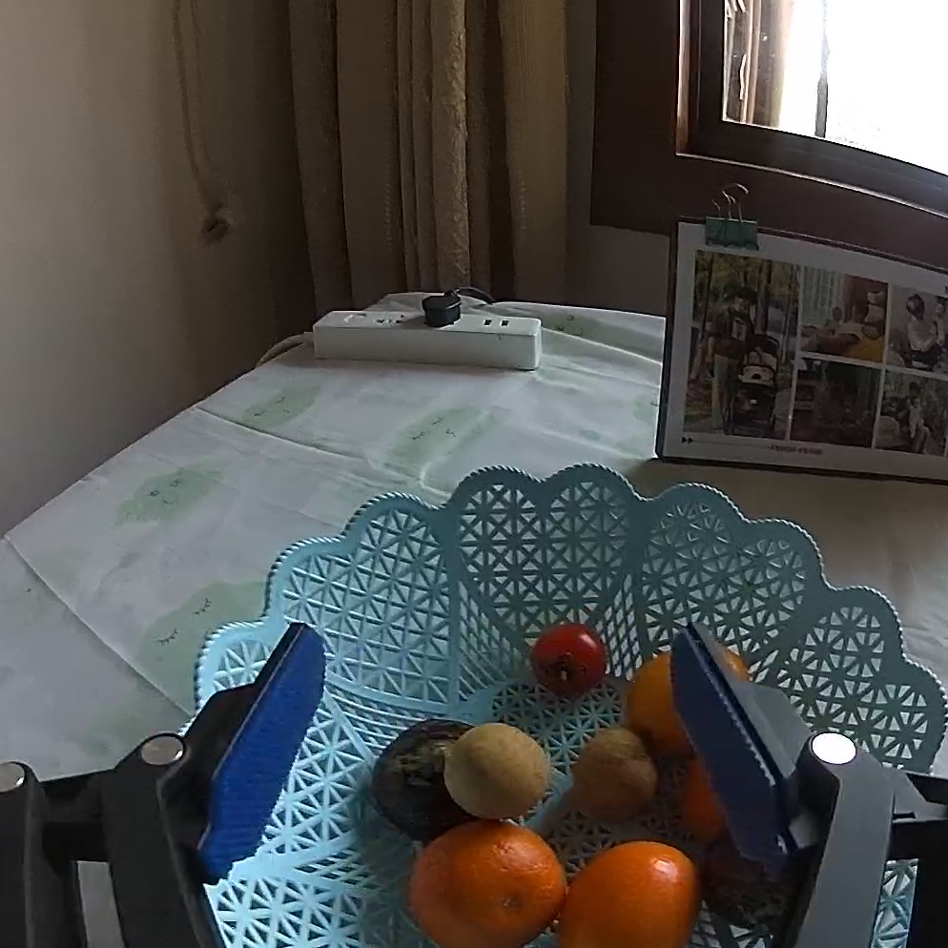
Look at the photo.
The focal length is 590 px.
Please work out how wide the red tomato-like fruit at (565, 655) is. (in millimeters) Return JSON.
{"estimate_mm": 26}

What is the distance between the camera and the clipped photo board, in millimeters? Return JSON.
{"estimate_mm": 308}

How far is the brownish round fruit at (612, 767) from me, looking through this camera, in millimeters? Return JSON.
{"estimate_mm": 151}

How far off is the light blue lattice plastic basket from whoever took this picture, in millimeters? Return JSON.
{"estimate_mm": 210}

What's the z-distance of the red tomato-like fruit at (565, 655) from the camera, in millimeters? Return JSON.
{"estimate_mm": 189}

